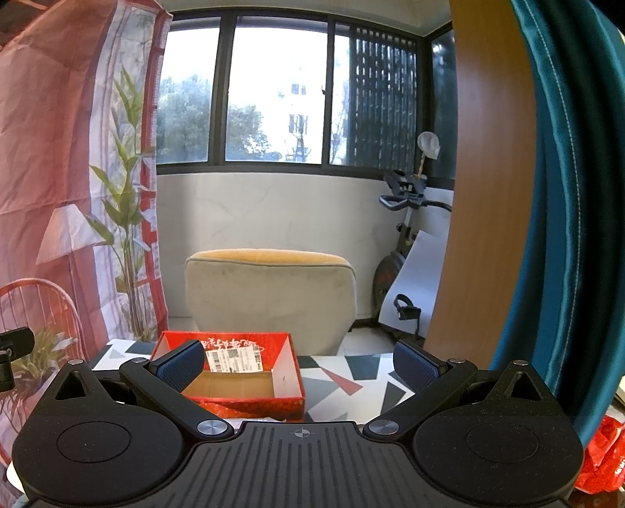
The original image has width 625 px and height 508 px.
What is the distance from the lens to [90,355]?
66.7 centimetres

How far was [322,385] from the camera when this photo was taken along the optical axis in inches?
27.29

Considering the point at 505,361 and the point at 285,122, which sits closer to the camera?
the point at 505,361

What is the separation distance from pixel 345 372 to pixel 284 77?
190.7cm

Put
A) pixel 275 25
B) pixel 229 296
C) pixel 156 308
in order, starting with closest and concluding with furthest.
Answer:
1. pixel 229 296
2. pixel 156 308
3. pixel 275 25

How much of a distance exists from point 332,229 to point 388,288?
547mm

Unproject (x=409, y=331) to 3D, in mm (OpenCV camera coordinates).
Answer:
(558, 298, 1376)

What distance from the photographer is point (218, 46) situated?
1548 millimetres

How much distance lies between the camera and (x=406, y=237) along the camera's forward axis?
5.255 ft

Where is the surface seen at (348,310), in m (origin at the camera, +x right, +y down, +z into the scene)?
(0.134, 0.100, 0.775)

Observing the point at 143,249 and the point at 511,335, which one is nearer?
the point at 511,335

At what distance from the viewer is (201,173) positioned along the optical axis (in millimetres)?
1731

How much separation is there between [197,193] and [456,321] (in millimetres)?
1643

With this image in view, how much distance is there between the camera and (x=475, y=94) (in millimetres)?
531

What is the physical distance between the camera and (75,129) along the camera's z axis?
0.510 m

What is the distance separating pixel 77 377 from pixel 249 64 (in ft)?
7.156

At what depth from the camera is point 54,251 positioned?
1.693 feet
